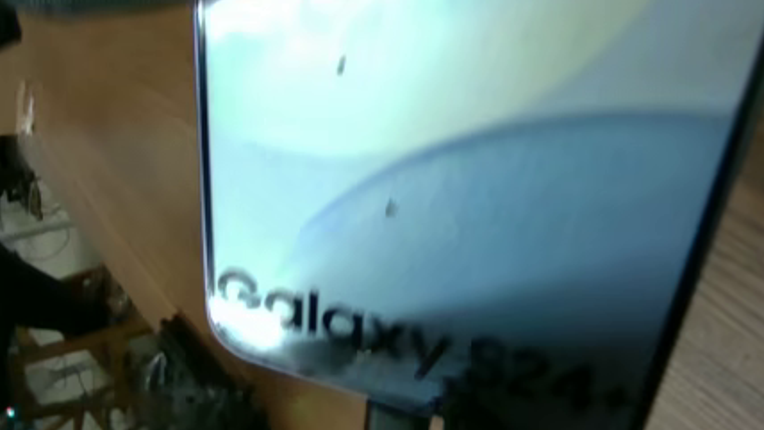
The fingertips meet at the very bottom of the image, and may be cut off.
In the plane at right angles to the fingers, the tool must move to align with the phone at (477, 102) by 0.02 metres to the right and 0.05 metres up.
